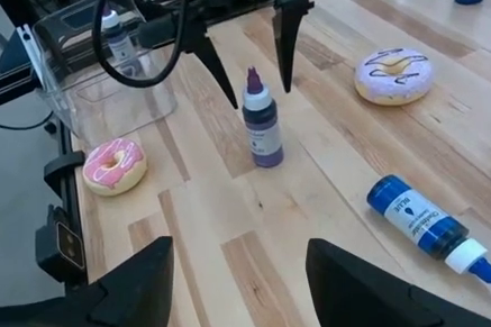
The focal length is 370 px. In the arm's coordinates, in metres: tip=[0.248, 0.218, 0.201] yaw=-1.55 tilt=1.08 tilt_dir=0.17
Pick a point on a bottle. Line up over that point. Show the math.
Bottle: pixel (437, 233)
Where the gripper would land: below the image
Offset right in the image ≈ 0.124 m
Offset up in the image ≈ 0.102 m
Image right, in the arm's axes = (cos(yaw), sin(yaw)) = (cos(-1.55), sin(-1.55)) = (0.021, -1.000)
Image up, in the arm's axes = (-sin(yaw), cos(yaw)) = (1.000, 0.021)
Move = offset right · image right + offset up · image up = 0.124 · (0.021, -1.000) + 0.102 · (1.000, 0.021) = (0.105, -0.122) m
Goal = tip + move = (0.248, 0.218) + (0.105, -0.122) = (0.353, 0.096) m
Distance to move = √(0.105² + (-0.122)²) = 0.161 m
Lined up already (within 0.02 m)? 0.161 ≥ 0.02, so no
